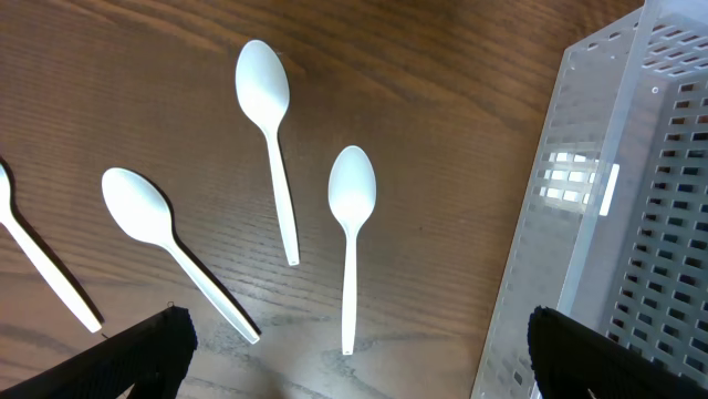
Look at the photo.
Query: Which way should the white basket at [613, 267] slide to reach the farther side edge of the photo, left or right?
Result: left
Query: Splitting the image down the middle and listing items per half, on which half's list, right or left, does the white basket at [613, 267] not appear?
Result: left
